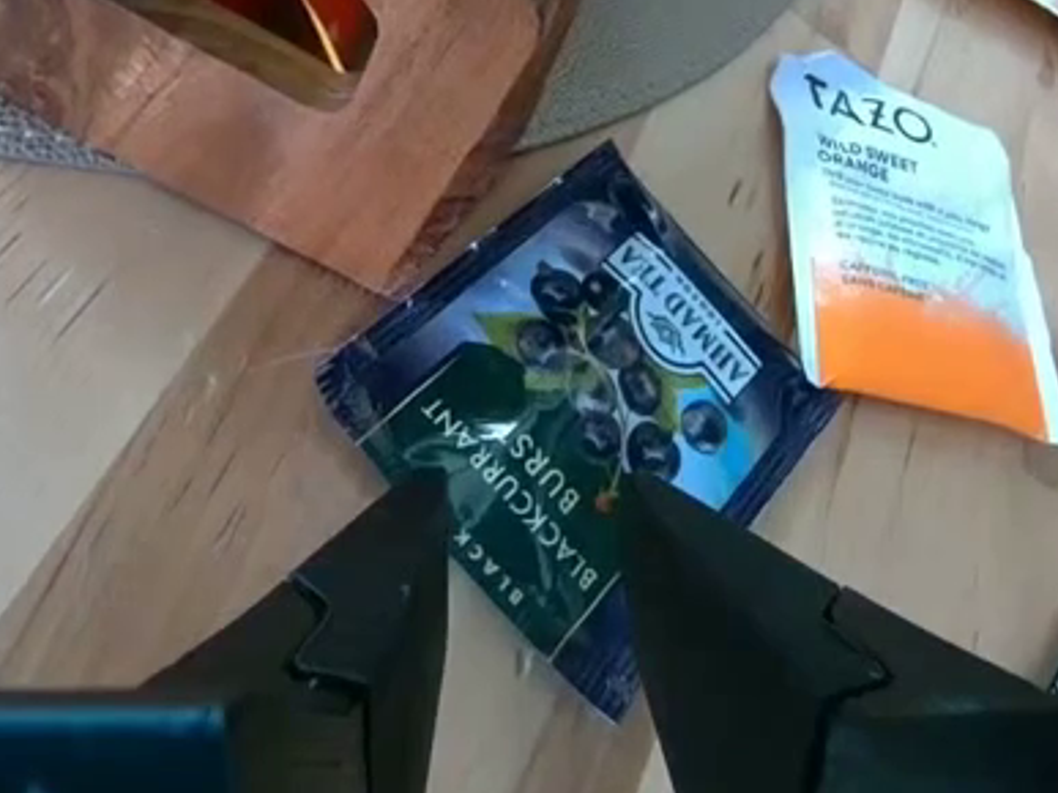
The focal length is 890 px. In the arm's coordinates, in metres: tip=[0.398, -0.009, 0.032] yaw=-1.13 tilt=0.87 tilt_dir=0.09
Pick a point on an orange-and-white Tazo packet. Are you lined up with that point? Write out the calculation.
Orange-and-white Tazo packet: at (922, 326)
Spot straight below the gripper: (480, 560)
Gap right in the picture ≈ 0.093 m
Gap up in the picture ≈ 0.054 m
Picture right, in the arm's axes = (cos(yaw), sin(yaw)) = (cos(-1.13), sin(-1.13)) = (0.427, -0.904)
Picture up, in the arm's axes = (-sin(yaw), cos(yaw)) = (0.904, 0.427)
Move = gap right * picture right + gap up * picture up = 0.093 * (0.427, -0.904) + 0.054 * (0.904, 0.427) = (0.089, -0.061) m
Goal = tip + move = (0.398, -0.009) + (0.089, -0.061) = (0.487, -0.070) m
Length of the move = sqrt(0.089^2 + (-0.061)^2) = 0.108 m
Lined up (within 0.02 m)? 0.108 >= 0.02, so no
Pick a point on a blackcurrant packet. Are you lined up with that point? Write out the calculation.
Blackcurrant packet: at (578, 367)
Spot straight below the gripper: (480, 560)
Gap right in the picture ≈ 0.015 m
Gap up in the picture ≈ 0.033 m
Picture right, in the arm's axes = (cos(yaw), sin(yaw)) = (cos(-1.13), sin(-1.13)) = (0.427, -0.904)
Picture up, in the arm's axes = (-sin(yaw), cos(yaw)) = (0.904, 0.427)
Move = gap right * picture right + gap up * picture up = 0.015 * (0.427, -0.904) + 0.033 * (0.904, 0.427) = (0.036, 0.001) m
Goal = tip + move = (0.398, -0.009) + (0.036, 0.001) = (0.434, -0.008) m
Length of the move = sqrt(0.036^2 + 0.001^2) = 0.036 m
Lined up (within 0.02 m)? 0.036 >= 0.02, so no
